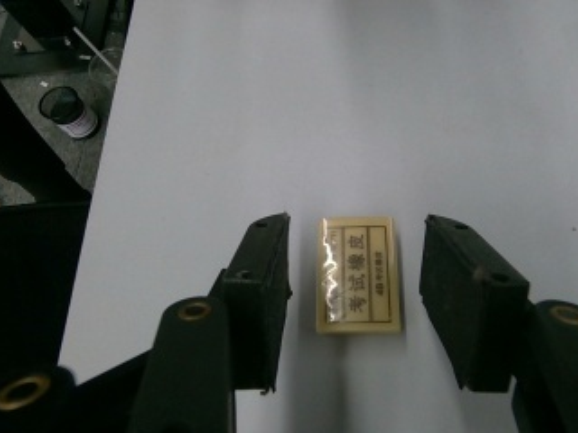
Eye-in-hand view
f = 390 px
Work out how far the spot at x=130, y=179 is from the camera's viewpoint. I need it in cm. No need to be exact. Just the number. 15
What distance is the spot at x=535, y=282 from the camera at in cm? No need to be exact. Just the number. 11
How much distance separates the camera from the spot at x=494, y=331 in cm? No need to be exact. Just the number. 7
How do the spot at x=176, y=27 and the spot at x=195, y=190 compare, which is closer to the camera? spot at x=195, y=190
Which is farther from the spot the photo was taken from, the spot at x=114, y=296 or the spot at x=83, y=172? spot at x=83, y=172
